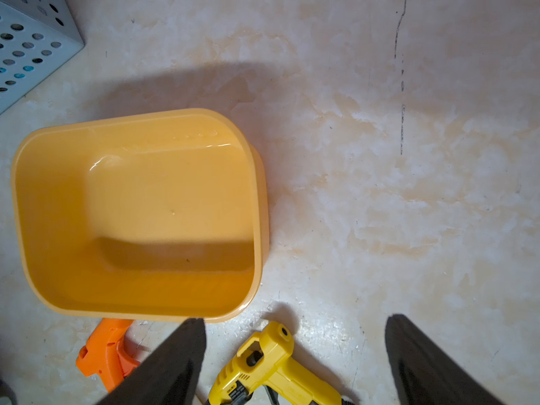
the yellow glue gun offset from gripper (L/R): 0.024 meters left
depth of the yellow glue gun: 0.233 meters
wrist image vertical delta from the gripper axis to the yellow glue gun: 0.154 meters down
